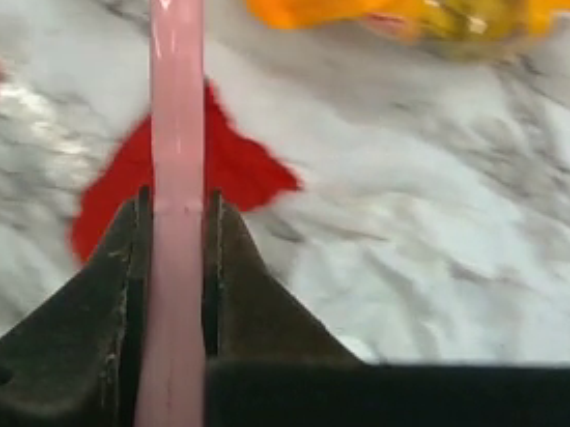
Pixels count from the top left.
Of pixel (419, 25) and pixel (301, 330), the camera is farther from pixel (419, 25).
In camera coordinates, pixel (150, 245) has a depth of 4.6 in.
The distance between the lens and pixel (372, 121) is 15.0 in.
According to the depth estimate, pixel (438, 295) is 15.0 in from the camera.
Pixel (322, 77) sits 14.9 in from the camera.
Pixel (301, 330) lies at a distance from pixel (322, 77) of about 11.8 in.
